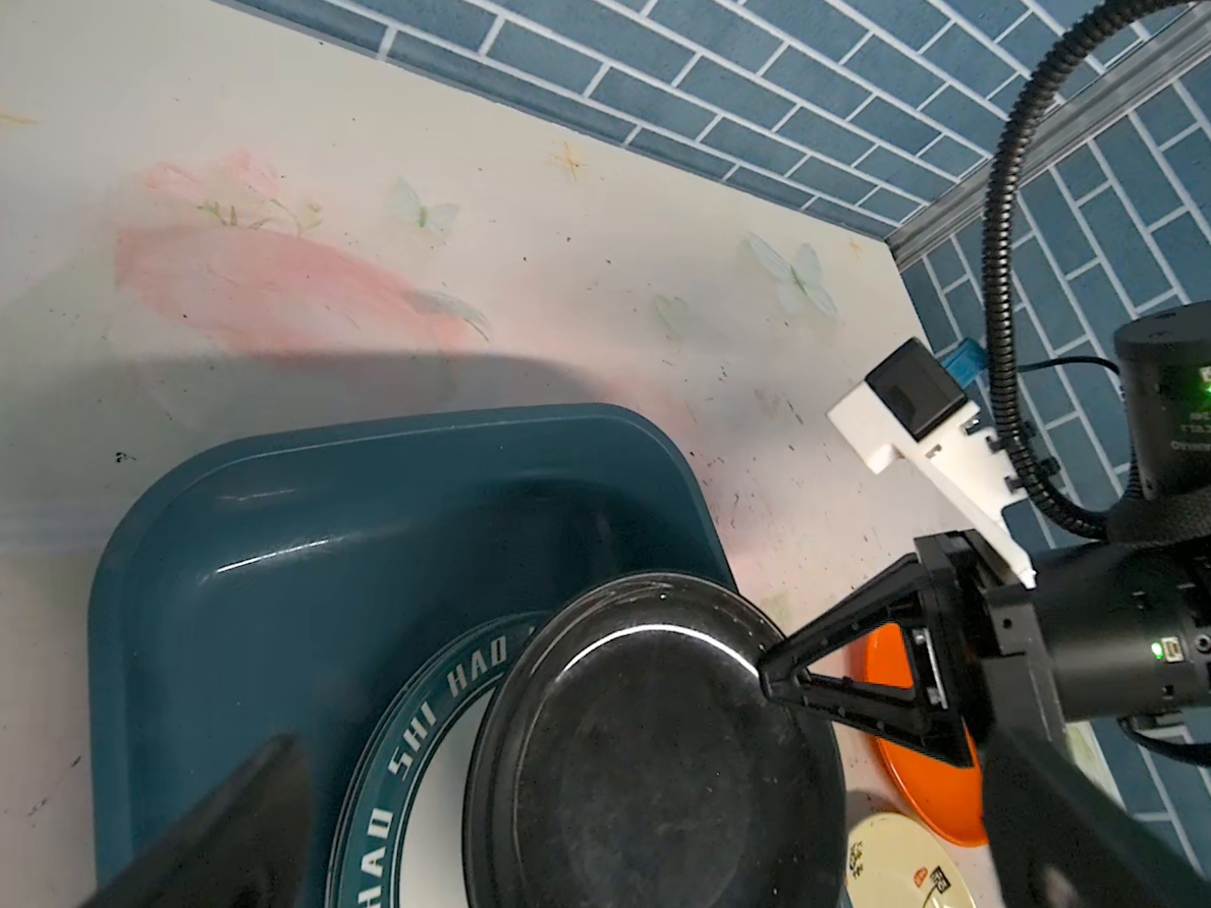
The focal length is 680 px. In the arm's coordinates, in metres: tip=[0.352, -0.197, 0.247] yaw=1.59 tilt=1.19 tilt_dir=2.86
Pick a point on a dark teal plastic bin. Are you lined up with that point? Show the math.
Dark teal plastic bin: at (314, 555)
Going straight down, the gripper lands at: (249, 850)
Error right in the picture ~ -0.005 m, after correcting for the viewing angle (in raw pixels, the point is right of the landing spot)
Error up in the picture ~ 0.100 m
Picture right, in the arm's axes = (cos(yaw), sin(yaw)) = (cos(1.59), sin(1.59)) = (-0.019, 1.000)
Picture up, in the arm's axes = (-sin(yaw), cos(yaw)) = (-1.000, -0.019)
Move = error right * picture right + error up * picture up = -0.005 * (-0.019, 1.000) + 0.100 * (-1.000, -0.019) = (-0.100, -0.007) m
Goal = tip + move = (0.352, -0.197) + (-0.100, -0.007) = (0.252, -0.204) m
Distance to move = sqrt((-0.100)**2 + (-0.007)**2) = 0.100 m
Lined up (within 0.02 m)? 0.100 >= 0.02, so no
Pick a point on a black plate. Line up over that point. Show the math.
Black plate: at (653, 788)
Going straight down, the gripper lands at: (249, 850)
Error right in the picture ~ 0.117 m
Error up in the picture ~ 0.017 m
Picture right, in the arm's axes = (cos(yaw), sin(yaw)) = (cos(1.59), sin(1.59)) = (-0.019, 1.000)
Picture up, in the arm's axes = (-sin(yaw), cos(yaw)) = (-1.000, -0.019)
Move = error right * picture right + error up * picture up = 0.117 * (-0.019, 1.000) + 0.017 * (-1.000, -0.019) = (-0.019, 0.117) m
Goal = tip + move = (0.352, -0.197) + (-0.019, 0.117) = (0.333, -0.080) m
Distance to move = sqrt((-0.019)**2 + 0.117**2) = 0.119 m
Lined up already (within 0.02 m)? 0.119 >= 0.02, so no
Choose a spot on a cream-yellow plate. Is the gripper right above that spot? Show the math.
Cream-yellow plate: at (911, 856)
Going straight down, the gripper lands at: (249, 850)
Error right in the picture ~ 0.372 m
Error up in the picture ~ 0.001 m
Picture right, in the arm's axes = (cos(yaw), sin(yaw)) = (cos(1.59), sin(1.59)) = (-0.019, 1.000)
Picture up, in the arm's axes = (-sin(yaw), cos(yaw)) = (-1.000, -0.019)
Move = error right * picture right + error up * picture up = 0.372 * (-0.019, 1.000) + 0.001 * (-1.000, -0.019) = (-0.008, 0.372) m
Goal = tip + move = (0.352, -0.197) + (-0.008, 0.372) = (0.344, 0.175) m
Distance to move = sqrt((-0.008)**2 + 0.372**2) = 0.372 m
Lined up (within 0.02 m)? 0.372 >= 0.02, so no
